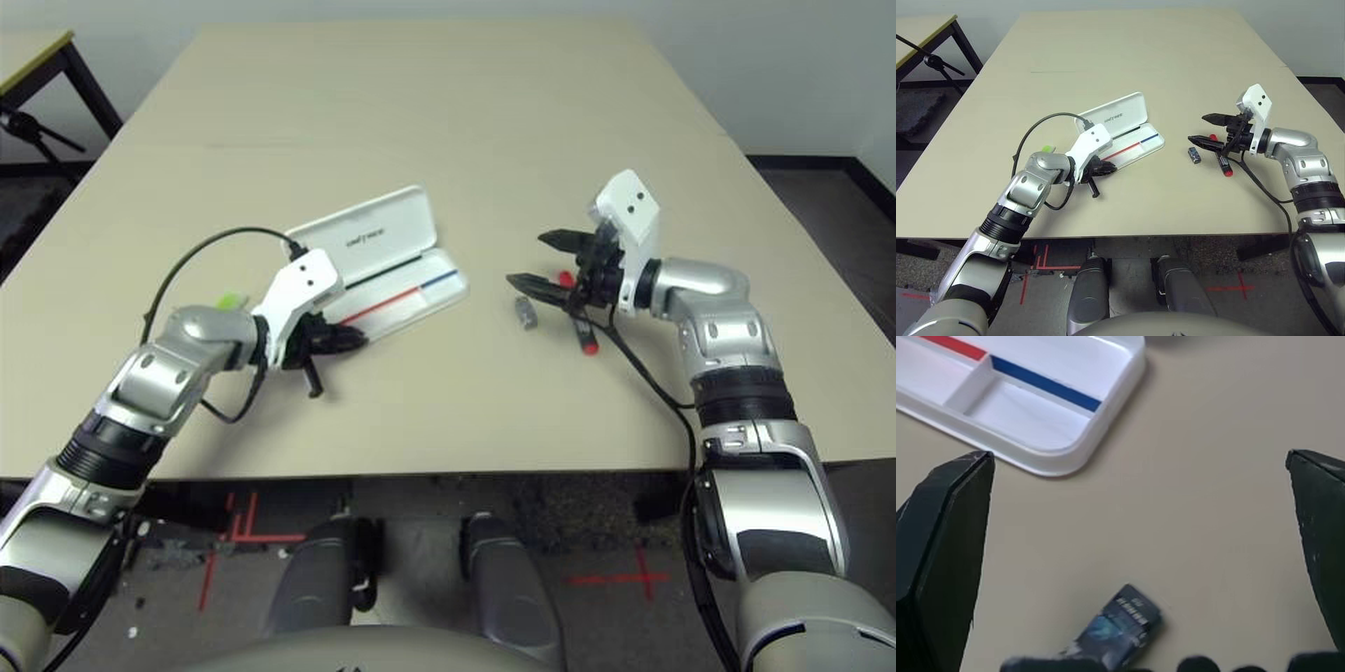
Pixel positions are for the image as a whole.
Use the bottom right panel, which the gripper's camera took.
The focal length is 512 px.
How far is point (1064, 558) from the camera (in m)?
0.194
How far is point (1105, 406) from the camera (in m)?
0.224
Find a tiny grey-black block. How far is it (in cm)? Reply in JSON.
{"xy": [1118, 624], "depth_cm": 17.5}
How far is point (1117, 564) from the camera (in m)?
0.193
